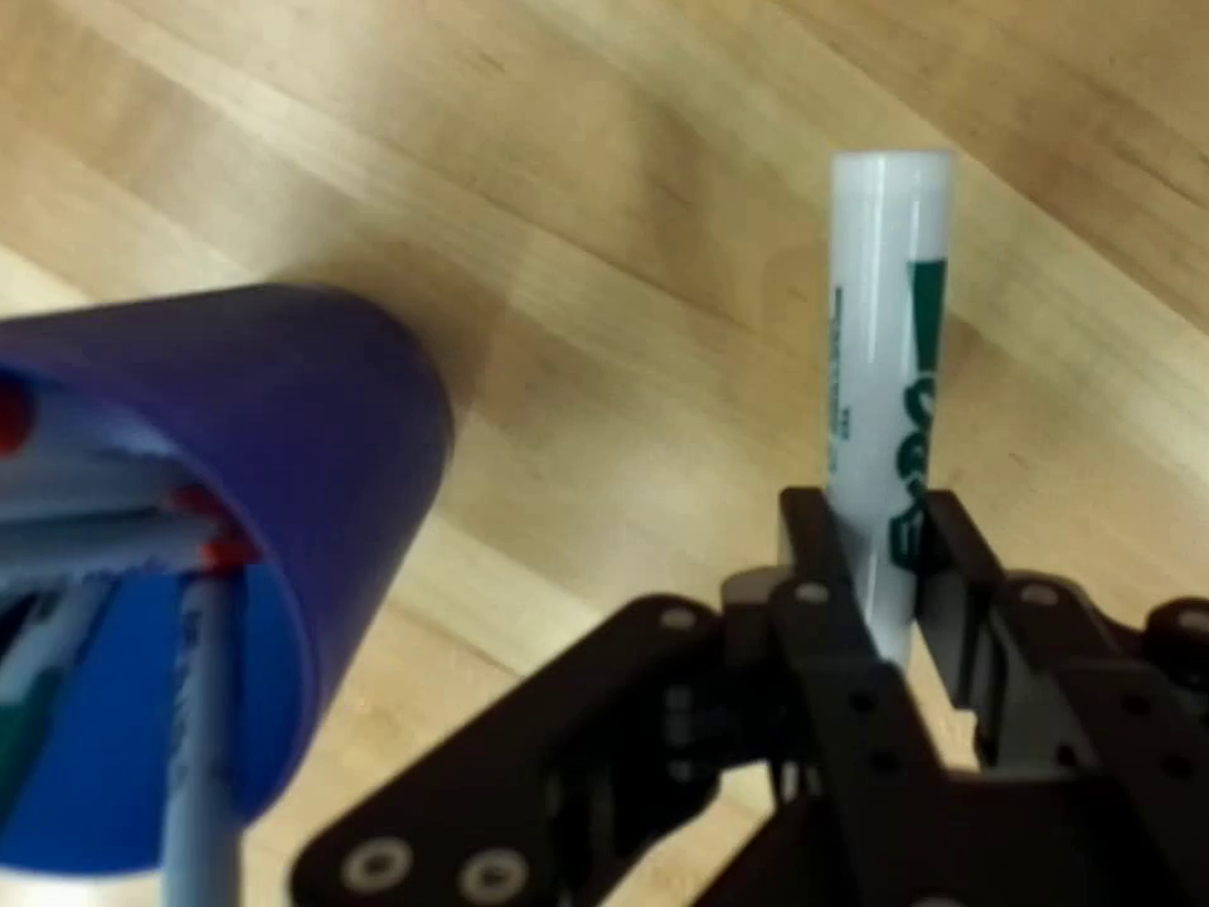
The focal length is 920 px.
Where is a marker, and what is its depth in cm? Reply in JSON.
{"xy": [888, 184], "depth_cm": 13.5}
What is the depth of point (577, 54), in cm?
18.3
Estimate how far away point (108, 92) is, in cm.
19.0
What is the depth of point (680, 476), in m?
0.213
